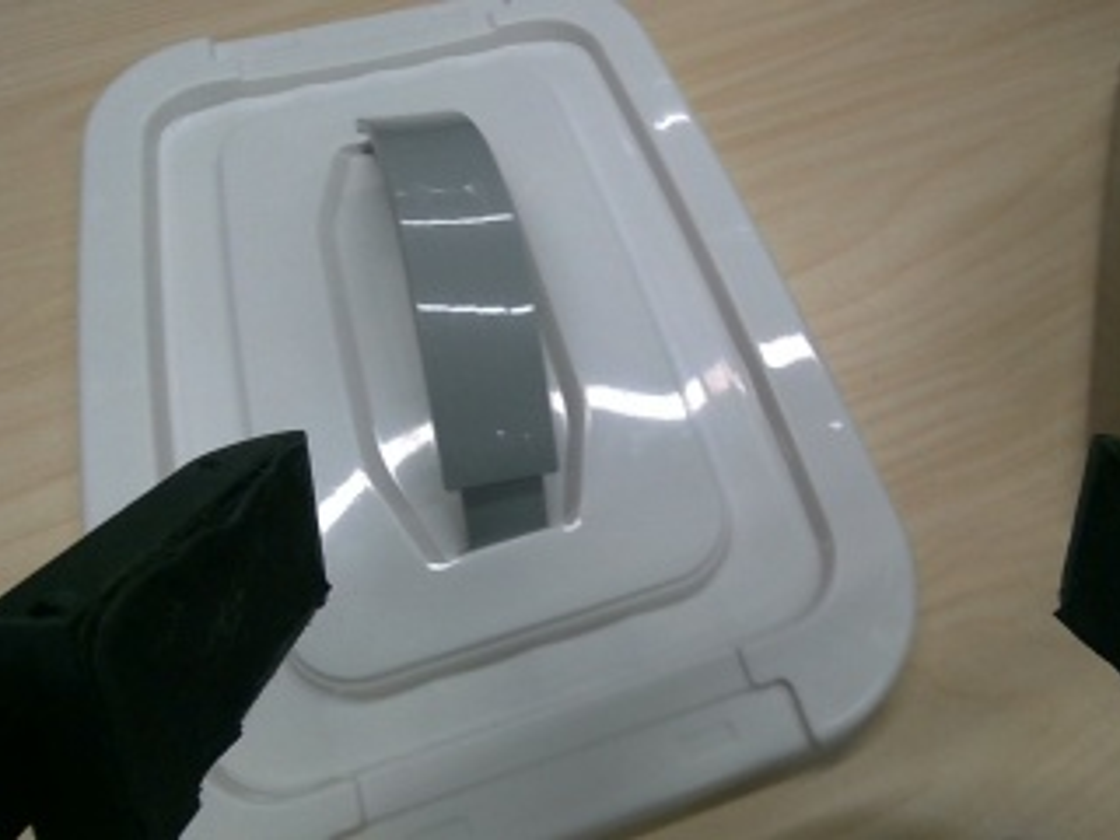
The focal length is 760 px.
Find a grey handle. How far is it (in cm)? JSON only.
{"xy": [467, 330], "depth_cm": 15.1}
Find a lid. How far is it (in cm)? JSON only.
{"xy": [477, 404], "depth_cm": 15.2}
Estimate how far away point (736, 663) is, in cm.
15.2
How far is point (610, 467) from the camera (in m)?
0.170
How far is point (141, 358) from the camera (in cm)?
17.7
